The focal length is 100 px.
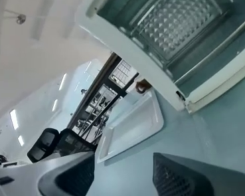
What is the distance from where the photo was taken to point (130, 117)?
1.365ft

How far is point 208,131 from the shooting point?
12.9cm

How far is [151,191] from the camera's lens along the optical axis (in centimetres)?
13.5

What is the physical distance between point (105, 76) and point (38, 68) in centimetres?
254.2

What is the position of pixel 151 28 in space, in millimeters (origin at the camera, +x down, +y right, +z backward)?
(-250, 103, -314)

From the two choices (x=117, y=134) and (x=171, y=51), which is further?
(x=117, y=134)

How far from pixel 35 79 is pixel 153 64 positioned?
277.6 cm

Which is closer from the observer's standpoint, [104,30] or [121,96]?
[104,30]

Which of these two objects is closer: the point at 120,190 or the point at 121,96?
the point at 120,190

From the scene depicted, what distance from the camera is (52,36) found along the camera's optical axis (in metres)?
2.81

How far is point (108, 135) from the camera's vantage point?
18.33 inches

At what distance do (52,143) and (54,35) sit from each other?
382.1cm

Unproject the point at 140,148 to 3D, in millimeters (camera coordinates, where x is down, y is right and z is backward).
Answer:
(132, 47, -243)

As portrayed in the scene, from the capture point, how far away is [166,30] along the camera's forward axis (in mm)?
308

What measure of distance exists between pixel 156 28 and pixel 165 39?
53 mm

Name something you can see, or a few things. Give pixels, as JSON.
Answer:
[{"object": "wire rack", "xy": [180, 13]}]

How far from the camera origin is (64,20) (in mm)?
2715

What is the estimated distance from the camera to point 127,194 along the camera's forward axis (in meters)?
0.17
